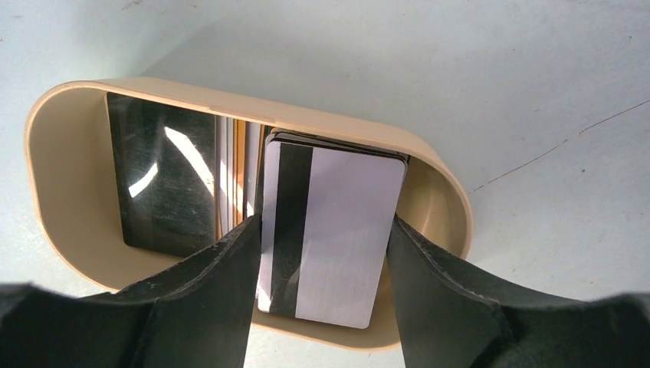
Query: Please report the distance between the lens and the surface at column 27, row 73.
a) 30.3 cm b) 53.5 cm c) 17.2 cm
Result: c
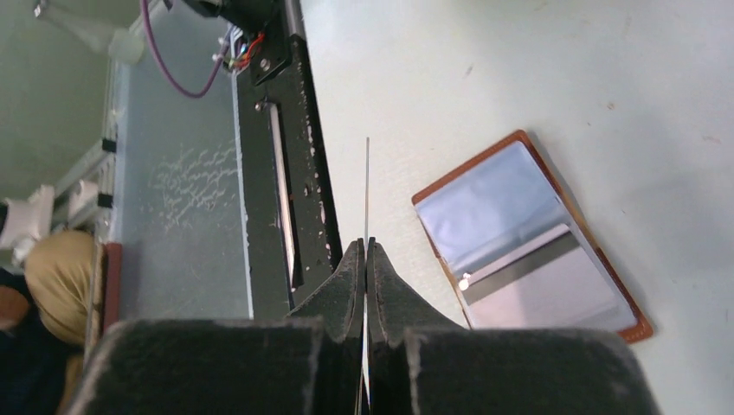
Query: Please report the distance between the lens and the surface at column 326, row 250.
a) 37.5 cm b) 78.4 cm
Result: a
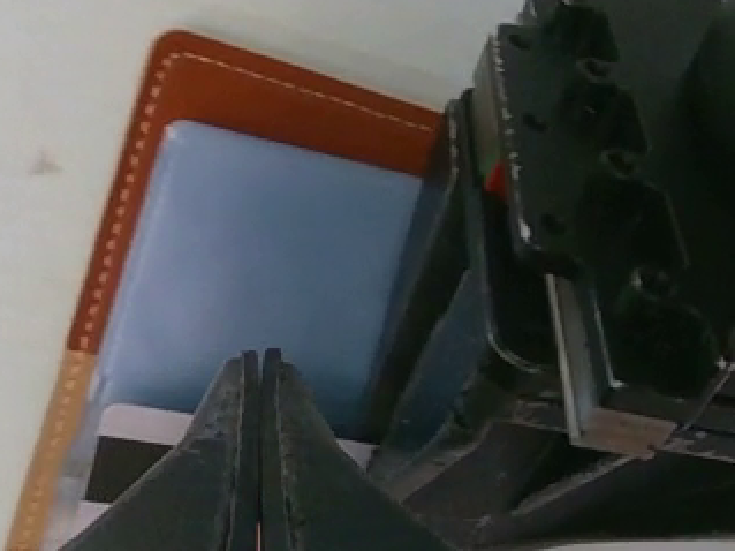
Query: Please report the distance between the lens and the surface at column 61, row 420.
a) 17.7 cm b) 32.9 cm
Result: a
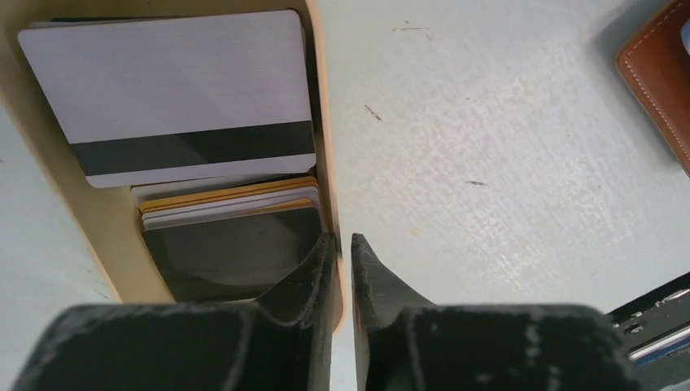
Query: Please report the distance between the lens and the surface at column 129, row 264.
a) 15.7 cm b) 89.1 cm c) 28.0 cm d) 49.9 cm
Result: a
